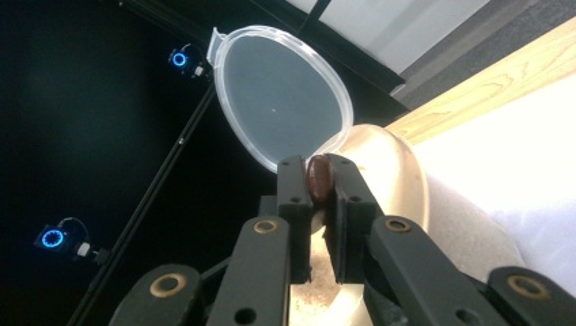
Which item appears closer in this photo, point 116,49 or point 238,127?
point 238,127

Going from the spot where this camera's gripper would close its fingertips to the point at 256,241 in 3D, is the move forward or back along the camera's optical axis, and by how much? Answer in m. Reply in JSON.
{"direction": "back", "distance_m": 0.046}

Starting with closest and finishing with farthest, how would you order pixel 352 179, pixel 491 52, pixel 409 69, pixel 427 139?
1. pixel 352 179
2. pixel 427 139
3. pixel 491 52
4. pixel 409 69

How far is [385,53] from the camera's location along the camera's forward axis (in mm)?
1837

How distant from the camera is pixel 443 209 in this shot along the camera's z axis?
0.18m

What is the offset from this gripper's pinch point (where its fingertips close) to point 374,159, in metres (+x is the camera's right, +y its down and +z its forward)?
(0.049, -0.008, 0.084)

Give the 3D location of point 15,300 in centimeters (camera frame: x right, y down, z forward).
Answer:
(-83.9, 42.7, 90.9)

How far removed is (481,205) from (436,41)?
1.72 metres

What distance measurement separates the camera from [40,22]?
1.13 m

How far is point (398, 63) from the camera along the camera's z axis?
1.87 meters

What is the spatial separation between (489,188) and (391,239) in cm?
27.3

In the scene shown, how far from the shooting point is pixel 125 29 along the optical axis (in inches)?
50.76

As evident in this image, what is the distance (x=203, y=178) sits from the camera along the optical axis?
1253 mm

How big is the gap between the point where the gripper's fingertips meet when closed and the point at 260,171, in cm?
127.1

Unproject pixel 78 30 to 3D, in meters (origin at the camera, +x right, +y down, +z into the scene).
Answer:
(-0.850, -0.536, 1.189)

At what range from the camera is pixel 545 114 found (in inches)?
10.39

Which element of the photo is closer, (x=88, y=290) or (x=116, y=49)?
(x=88, y=290)

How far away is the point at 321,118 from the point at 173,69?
1298 millimetres

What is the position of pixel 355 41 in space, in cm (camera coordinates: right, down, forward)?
(41.6, -74.5, 181.0)

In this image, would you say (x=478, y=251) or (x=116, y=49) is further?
(x=116, y=49)

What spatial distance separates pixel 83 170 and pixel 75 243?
0.26m

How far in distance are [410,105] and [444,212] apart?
5.704ft

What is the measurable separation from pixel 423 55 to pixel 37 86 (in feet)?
6.28

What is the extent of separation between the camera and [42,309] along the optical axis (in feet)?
3.04

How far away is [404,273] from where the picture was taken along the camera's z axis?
5.5cm

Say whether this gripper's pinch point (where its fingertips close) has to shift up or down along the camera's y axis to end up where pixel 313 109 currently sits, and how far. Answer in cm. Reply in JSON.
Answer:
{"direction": "up", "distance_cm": 4.8}

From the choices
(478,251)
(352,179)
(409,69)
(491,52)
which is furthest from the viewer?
(409,69)
